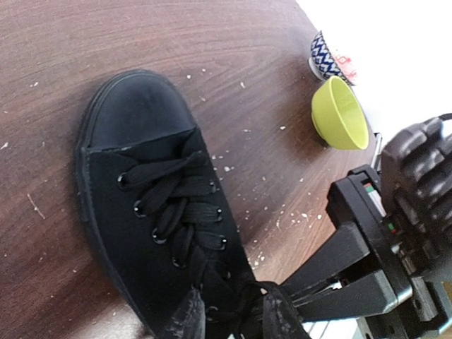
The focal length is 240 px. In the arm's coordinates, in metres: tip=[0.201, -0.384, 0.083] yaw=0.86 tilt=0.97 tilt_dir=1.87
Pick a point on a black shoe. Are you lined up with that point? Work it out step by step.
Black shoe: pixel (164, 236)
Spot straight below the gripper: (215, 295)
Offset right in the image ≈ -0.021 m
Offset up in the image ≈ 0.028 m
Image right, in the arm's axes = (cos(yaw), sin(yaw)) = (cos(0.86), sin(0.86)) = (0.652, 0.758)
Image up, in the arm's axes = (-sin(yaw), cos(yaw)) = (-0.758, 0.652)
Move = offset right × image right + offset up × image up = -0.021 × (0.652, 0.758) + 0.028 × (-0.758, 0.652) = (-0.035, 0.002) m
Goal = tip + move = (0.201, -0.384) + (-0.035, 0.002) = (0.166, -0.382) m
Length of the move = √((-0.035)² + 0.002²) = 0.035 m
Lined up (within 0.02 m)? 0.035 ≥ 0.02, so no
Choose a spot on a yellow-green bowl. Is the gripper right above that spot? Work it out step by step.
Yellow-green bowl: pixel (337, 116)
Spot straight below the gripper: (215, 295)
Offset right in the image ≈ 0.173 m
Offset up in the image ≈ 0.179 m
Image right, in the arm's axes = (cos(yaw), sin(yaw)) = (cos(0.86), sin(0.86)) = (0.652, 0.758)
Image up, in the arm's axes = (-sin(yaw), cos(yaw)) = (-0.758, 0.652)
Move = offset right × image right + offset up × image up = 0.173 × (0.652, 0.758) + 0.179 × (-0.758, 0.652) = (-0.023, 0.248) m
Goal = tip + move = (0.201, -0.384) + (-0.023, 0.248) = (0.178, -0.136) m
Length of the move = √((-0.023)² + 0.248²) = 0.249 m
Lined up (within 0.02 m)? 0.249 ≥ 0.02, so no
